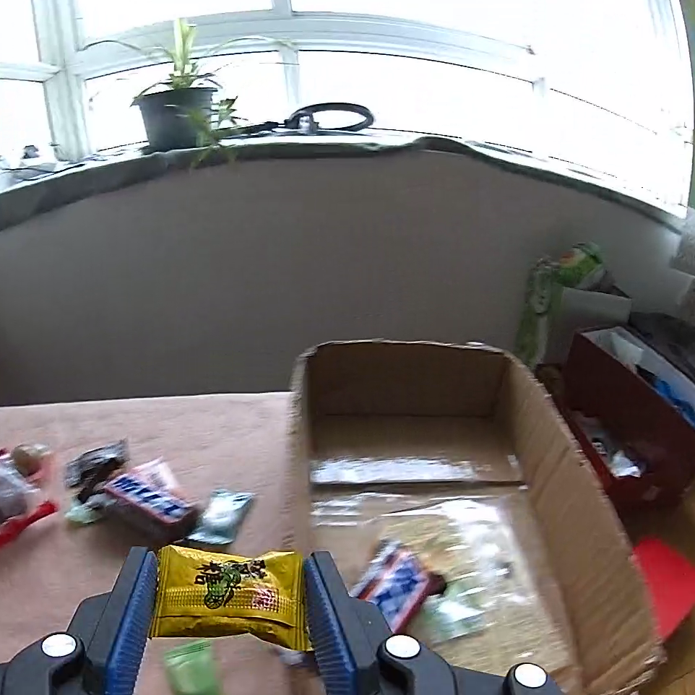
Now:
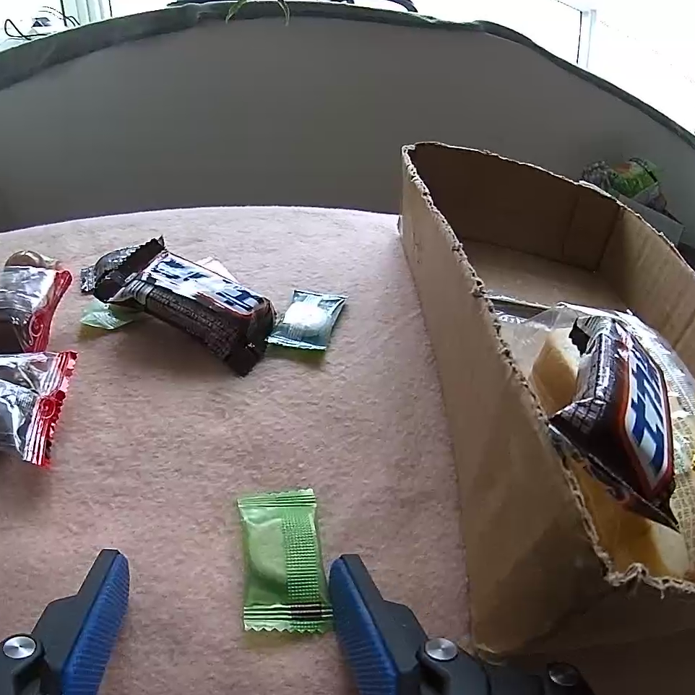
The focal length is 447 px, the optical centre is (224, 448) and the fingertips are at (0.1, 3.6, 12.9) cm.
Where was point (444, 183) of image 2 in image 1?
[344, 374]
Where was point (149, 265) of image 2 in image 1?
[112, 479]
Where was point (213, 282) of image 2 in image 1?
[154, 496]
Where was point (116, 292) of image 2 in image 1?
[89, 499]
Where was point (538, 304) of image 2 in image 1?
[415, 476]
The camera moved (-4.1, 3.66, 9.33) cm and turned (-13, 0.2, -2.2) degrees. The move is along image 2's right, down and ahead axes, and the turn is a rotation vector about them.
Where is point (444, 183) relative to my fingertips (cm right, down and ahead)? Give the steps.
In image 1: (344, 374)
Lens distortion: too large to triangulate
Depth by eye ≈ 21.2 cm
Right of the camera ≈ 13.4 cm
Down from the camera ≈ -16.2 cm
From the fingertips = (right, down, depth) − fingertips = (13.4, -16.2, 21.2) − (0.1, 3.6, 12.9) = (13.3, -19.8, 8.3) cm
Between the fingers? no
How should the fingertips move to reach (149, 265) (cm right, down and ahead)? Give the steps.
In image 1: (112, 479)
Lens distortion: too large to triangulate
Depth by eye ≈ 18.9 cm
Right of the camera ≈ -3.4 cm
Down from the camera ≈ -8.3 cm
From the fingertips = (right, down, depth) − fingertips = (-3.4, -8.3, 18.9) − (0.1, 3.6, 12.9) = (-3.5, -11.9, 6.0) cm
Between the fingers? no
